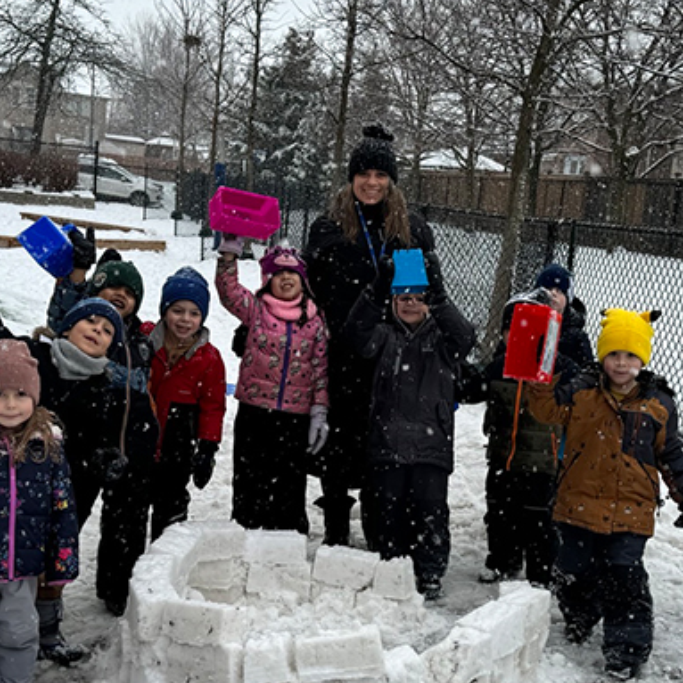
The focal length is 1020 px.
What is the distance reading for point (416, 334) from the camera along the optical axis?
178 inches

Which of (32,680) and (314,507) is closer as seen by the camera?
(32,680)

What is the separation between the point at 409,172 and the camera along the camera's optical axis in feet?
106

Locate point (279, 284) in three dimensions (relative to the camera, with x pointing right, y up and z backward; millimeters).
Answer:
(-279, 254, -4534)

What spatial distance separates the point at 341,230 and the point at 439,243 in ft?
24.2

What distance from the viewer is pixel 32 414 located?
3415mm

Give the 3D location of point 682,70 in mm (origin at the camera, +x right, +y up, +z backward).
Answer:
(7080, 5633, -21341)

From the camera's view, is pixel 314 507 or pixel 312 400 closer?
pixel 312 400

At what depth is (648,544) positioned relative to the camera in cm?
562

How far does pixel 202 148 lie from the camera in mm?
78471

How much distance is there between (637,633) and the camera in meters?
4.01

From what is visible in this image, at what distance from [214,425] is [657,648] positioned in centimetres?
214

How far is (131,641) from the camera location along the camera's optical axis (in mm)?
3440

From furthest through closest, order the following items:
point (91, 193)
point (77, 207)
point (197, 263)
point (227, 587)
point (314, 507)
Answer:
point (91, 193) > point (77, 207) > point (197, 263) > point (314, 507) > point (227, 587)

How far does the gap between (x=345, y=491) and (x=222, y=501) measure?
1.13 metres

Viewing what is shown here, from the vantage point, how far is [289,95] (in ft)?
114

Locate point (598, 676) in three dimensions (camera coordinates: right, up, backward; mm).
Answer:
(1015, -1326, -4005)

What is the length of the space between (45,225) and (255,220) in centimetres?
94

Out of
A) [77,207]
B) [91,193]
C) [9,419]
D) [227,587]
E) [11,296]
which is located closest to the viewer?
[9,419]

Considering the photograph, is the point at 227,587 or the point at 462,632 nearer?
the point at 462,632

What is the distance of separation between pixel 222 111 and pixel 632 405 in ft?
62.6

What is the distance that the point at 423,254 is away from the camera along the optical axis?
178 inches

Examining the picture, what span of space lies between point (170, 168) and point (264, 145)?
16999 mm
